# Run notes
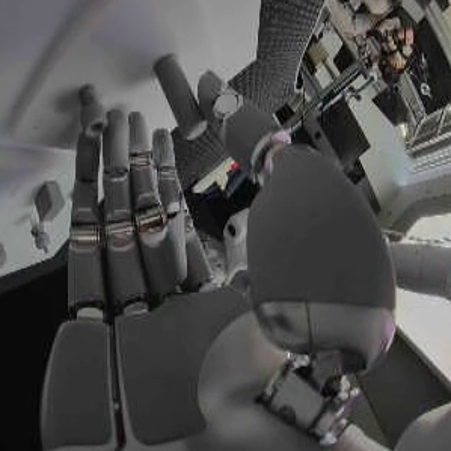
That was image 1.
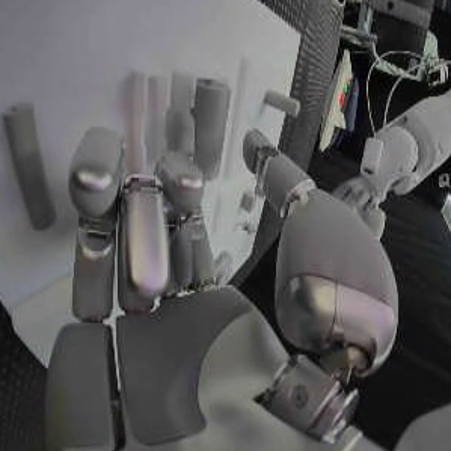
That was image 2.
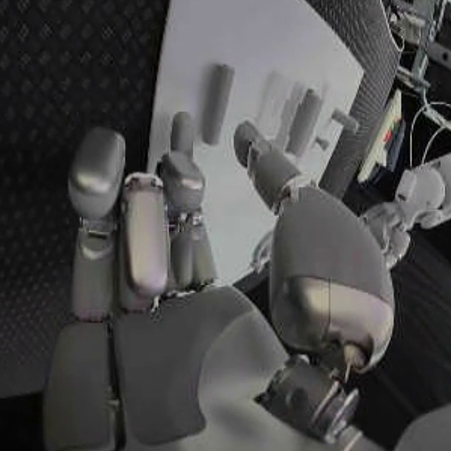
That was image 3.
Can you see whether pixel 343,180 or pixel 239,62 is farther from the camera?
pixel 343,180
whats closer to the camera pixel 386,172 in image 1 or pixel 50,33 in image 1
pixel 50,33 in image 1
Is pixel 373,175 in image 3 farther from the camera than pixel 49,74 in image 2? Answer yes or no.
Yes
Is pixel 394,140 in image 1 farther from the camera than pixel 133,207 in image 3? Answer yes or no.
Yes
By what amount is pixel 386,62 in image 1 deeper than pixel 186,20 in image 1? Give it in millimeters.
1605
